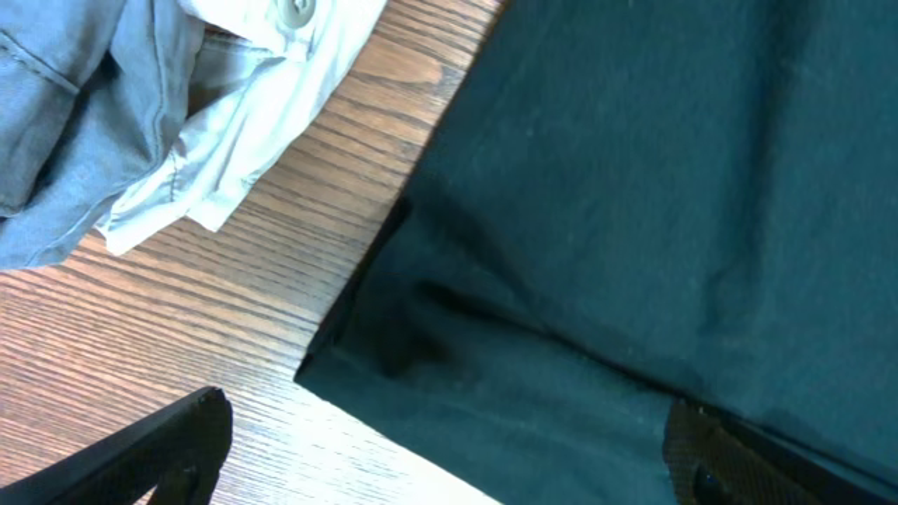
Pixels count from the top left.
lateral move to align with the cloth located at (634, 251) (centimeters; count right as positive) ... +8.3
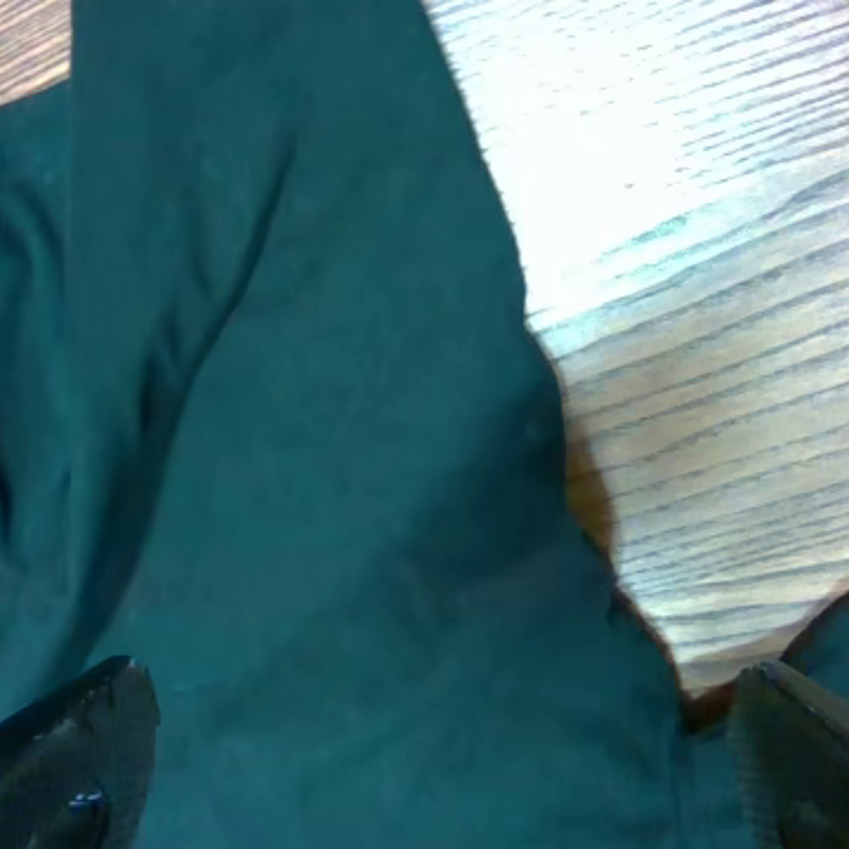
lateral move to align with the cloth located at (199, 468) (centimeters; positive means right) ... -9.2
